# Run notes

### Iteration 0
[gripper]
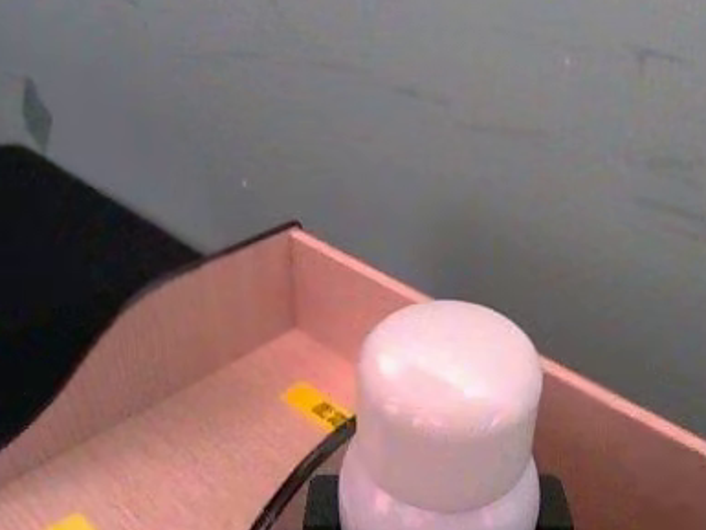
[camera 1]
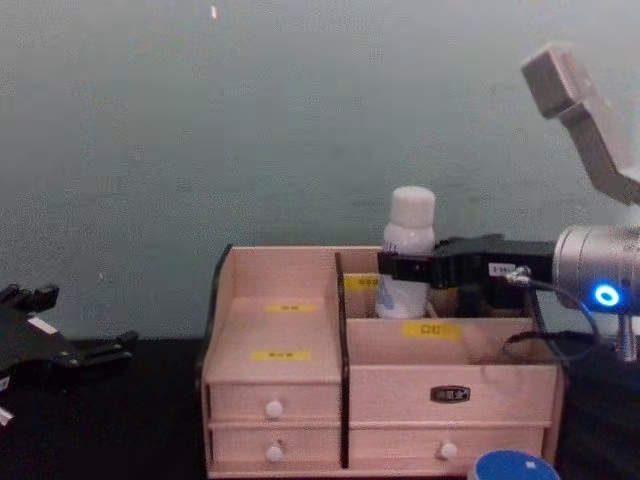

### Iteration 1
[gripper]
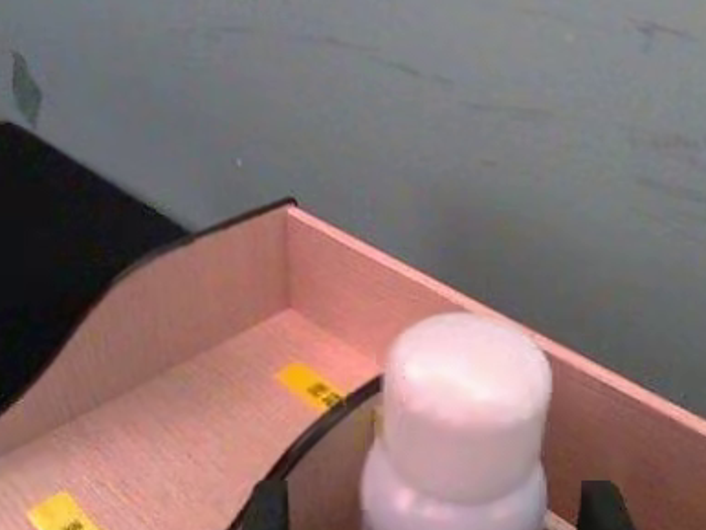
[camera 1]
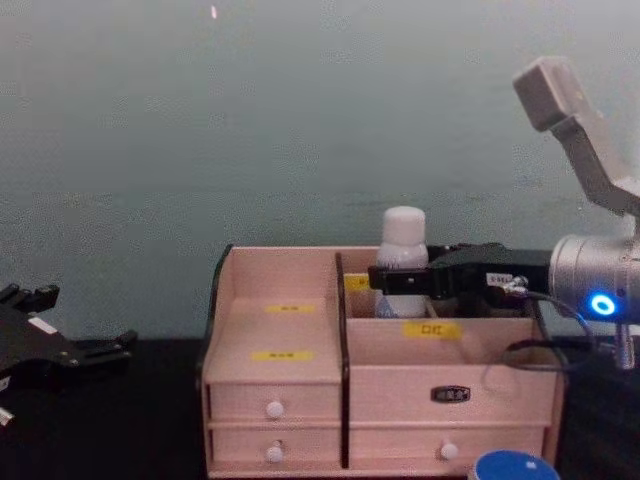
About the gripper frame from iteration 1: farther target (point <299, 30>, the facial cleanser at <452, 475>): point <299, 30>
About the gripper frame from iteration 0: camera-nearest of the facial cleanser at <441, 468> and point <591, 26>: facial cleanser at <441, 468>
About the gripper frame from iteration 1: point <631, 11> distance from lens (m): 0.27
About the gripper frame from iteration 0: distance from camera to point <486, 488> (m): 0.13
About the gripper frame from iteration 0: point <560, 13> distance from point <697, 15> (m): 0.06
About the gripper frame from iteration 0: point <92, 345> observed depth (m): 0.28
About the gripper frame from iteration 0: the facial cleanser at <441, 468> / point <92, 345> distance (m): 0.20
